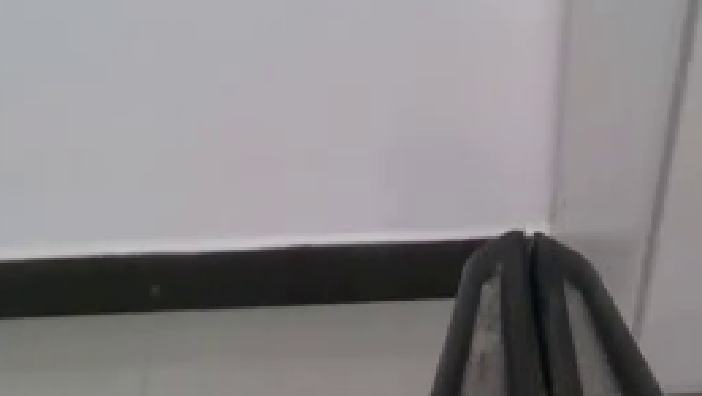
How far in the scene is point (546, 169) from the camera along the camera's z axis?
689mm

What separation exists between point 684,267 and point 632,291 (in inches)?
1.26

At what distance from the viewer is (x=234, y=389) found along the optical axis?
0.690m

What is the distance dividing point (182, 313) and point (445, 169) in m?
0.253

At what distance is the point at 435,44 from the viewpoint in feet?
2.086

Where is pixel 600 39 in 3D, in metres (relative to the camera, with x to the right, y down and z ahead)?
(0.147, -0.093, 0.520)

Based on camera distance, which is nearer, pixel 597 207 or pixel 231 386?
pixel 597 207

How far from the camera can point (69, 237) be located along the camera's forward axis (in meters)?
0.723

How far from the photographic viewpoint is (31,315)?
75.0 cm

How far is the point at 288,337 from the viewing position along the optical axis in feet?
2.380

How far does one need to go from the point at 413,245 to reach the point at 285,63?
0.589ft

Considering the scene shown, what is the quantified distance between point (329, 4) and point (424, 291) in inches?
9.93

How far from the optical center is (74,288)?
2.418 ft

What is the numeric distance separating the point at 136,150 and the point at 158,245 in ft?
0.276

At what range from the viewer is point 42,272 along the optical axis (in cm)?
73.1

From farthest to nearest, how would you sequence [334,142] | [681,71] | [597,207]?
[334,142]
[597,207]
[681,71]

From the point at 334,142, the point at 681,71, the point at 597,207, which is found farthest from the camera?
the point at 334,142

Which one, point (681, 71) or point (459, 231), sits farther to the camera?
point (459, 231)

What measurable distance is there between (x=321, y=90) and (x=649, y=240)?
290 millimetres

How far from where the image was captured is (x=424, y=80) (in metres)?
0.650

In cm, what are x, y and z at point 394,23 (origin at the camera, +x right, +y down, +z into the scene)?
(3.1, -11.9, 62.8)

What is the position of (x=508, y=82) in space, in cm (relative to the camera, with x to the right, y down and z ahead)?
(11.5, -8.3, 64.9)

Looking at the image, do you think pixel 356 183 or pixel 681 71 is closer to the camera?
pixel 681 71
